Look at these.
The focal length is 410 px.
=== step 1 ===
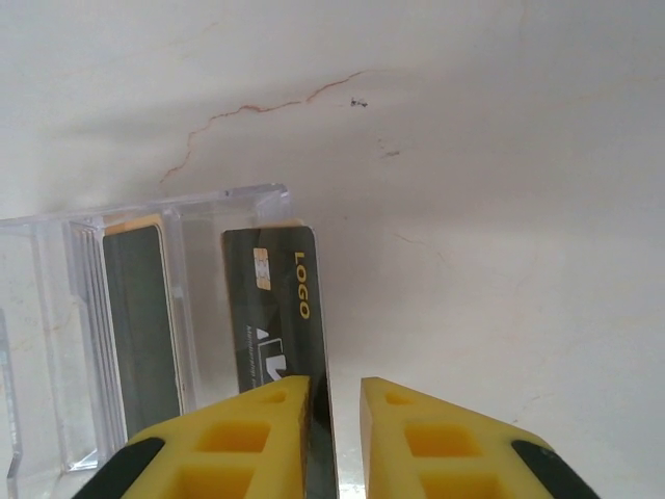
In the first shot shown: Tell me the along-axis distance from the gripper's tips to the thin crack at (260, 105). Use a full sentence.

Projected onto the approach axis, the distance from the fingertips to the thin crack at (260, 105) comes to 10.2 cm.

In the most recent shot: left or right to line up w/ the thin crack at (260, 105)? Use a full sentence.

Relative to the gripper, the thin crack at (260, 105) is on the left.

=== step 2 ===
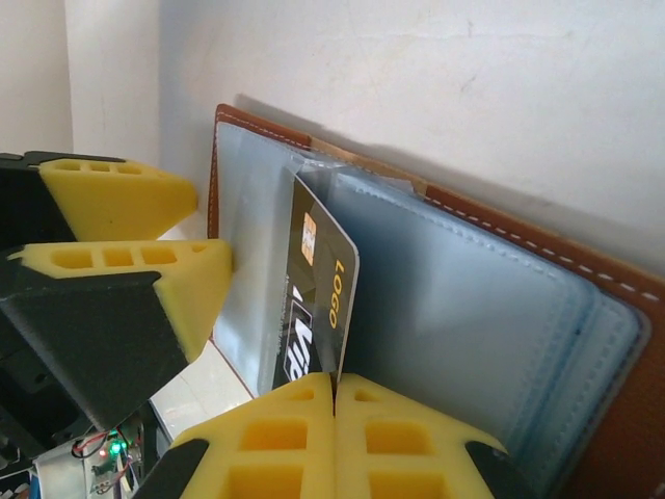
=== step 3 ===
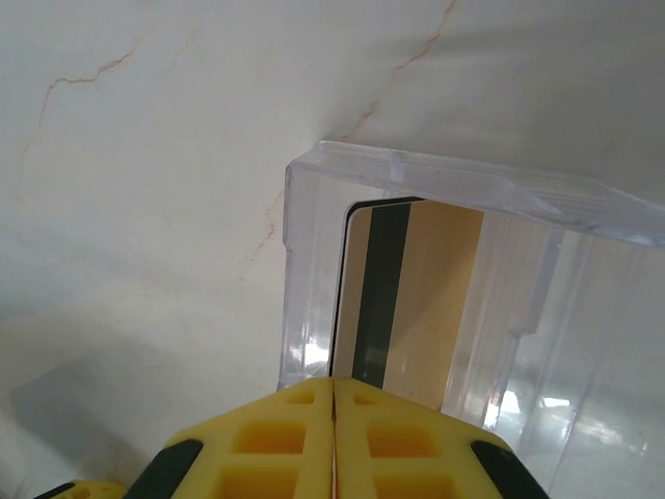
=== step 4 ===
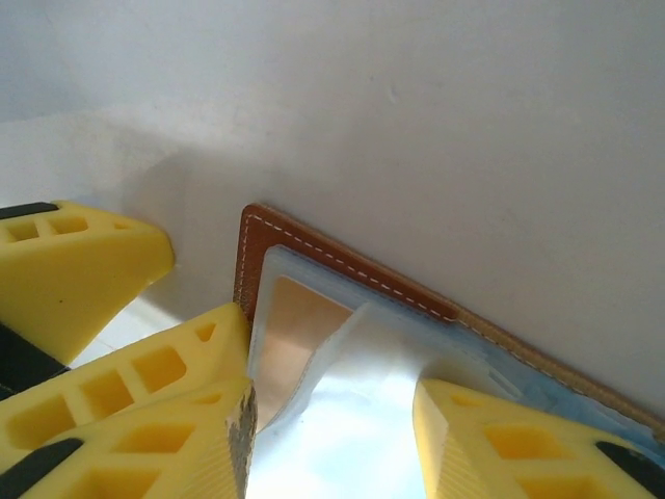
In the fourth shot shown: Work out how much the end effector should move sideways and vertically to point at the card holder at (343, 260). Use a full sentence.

Depth aside, aligning with the card holder at (343, 260) needs a move of 0.1 cm to the right and 2.8 cm up.

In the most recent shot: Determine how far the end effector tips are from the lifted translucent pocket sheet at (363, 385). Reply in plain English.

Distance from the fingertips to the lifted translucent pocket sheet at (363, 385): 1.2 cm.

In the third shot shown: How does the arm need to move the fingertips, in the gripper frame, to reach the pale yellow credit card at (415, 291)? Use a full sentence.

Getting the fingertips onto the pale yellow credit card at (415, 291) requires moving 2.3 cm to the right, 1.0 cm up and 2.9 cm forward.

